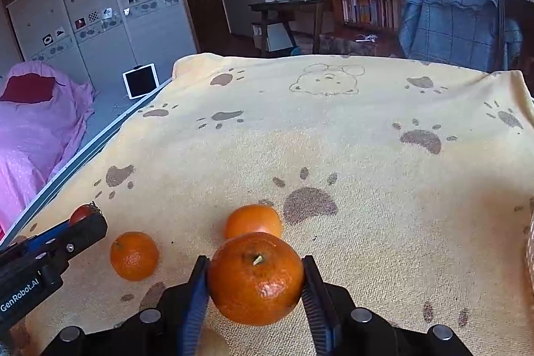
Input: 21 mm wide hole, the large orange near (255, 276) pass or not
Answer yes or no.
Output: No
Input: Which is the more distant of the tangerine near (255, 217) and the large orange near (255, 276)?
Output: tangerine
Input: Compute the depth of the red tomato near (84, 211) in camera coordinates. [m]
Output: 0.178
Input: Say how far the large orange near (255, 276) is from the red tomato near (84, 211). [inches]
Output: 5.9
